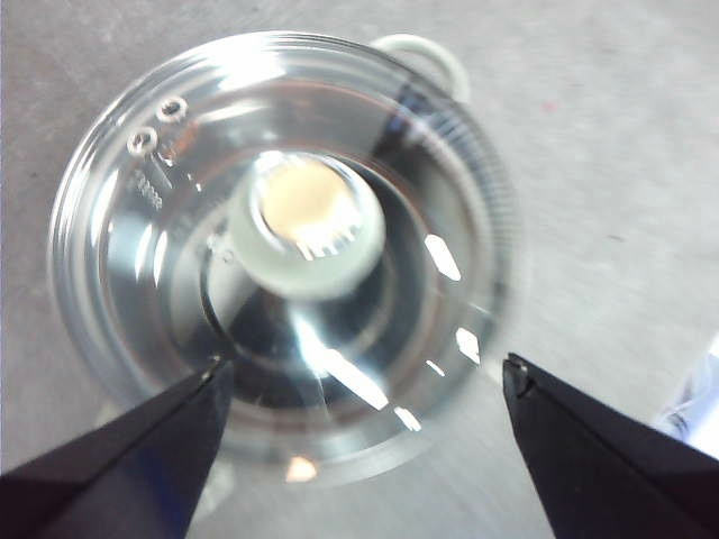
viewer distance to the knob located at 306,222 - 0.22 metres
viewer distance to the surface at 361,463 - 0.26 metres
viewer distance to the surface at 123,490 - 0.08 metres
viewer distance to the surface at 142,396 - 0.25 metres
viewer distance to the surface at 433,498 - 0.38 metres
